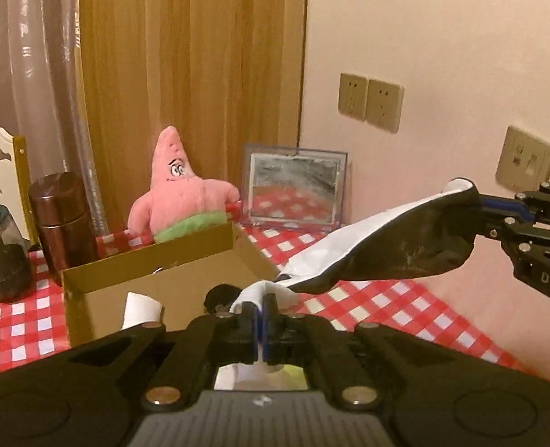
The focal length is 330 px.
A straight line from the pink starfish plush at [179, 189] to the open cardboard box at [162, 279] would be 169 mm long.
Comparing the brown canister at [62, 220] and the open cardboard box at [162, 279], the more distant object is the open cardboard box.
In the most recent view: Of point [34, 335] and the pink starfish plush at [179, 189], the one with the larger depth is the pink starfish plush at [179, 189].
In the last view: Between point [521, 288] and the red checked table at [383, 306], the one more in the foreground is point [521, 288].
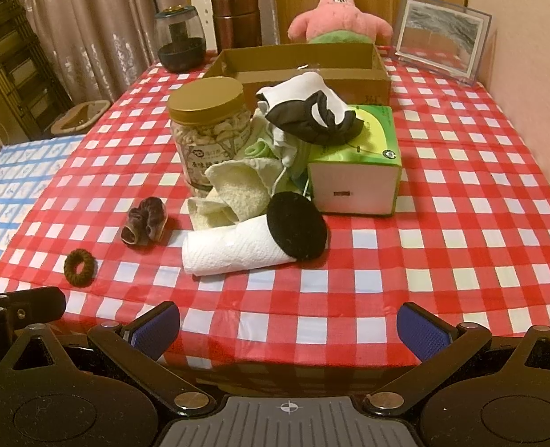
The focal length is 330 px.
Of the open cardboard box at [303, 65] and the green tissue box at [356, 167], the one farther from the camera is the open cardboard box.
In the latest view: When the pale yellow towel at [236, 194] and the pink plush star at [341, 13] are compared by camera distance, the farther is the pink plush star.
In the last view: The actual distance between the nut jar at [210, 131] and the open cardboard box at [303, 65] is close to 423 mm.
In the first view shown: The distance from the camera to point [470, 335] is 473 mm.
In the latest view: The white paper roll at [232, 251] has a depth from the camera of 336 mm.
